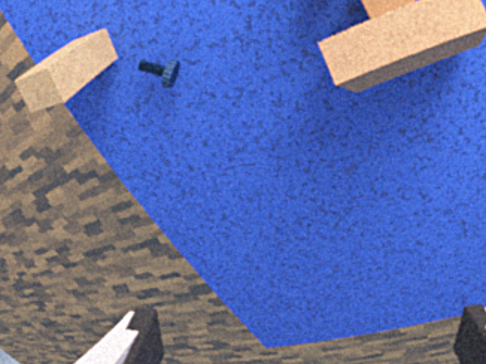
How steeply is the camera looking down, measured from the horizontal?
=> 50°
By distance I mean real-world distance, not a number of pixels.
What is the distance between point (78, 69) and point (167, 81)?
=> 0.116 metres
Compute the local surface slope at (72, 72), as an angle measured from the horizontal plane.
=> 90°
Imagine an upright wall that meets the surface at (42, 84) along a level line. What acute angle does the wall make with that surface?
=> 90°
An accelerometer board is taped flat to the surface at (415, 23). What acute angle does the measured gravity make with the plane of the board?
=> 59°
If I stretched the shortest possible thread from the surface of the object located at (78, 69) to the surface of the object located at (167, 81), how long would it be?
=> 0.043 metres
